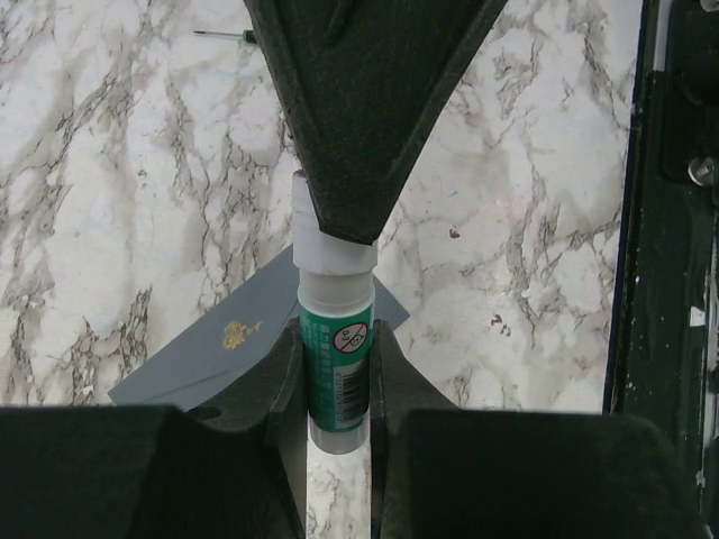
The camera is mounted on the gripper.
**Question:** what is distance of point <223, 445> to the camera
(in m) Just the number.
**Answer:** 0.040

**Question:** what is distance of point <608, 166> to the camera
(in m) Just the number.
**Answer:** 0.390

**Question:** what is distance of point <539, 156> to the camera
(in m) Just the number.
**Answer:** 0.391

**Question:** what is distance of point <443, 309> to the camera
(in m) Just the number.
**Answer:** 0.360

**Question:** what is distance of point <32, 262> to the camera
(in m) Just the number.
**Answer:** 0.366

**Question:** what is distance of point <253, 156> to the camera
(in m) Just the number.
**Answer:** 0.389

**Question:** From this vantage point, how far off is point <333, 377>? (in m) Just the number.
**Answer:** 0.115

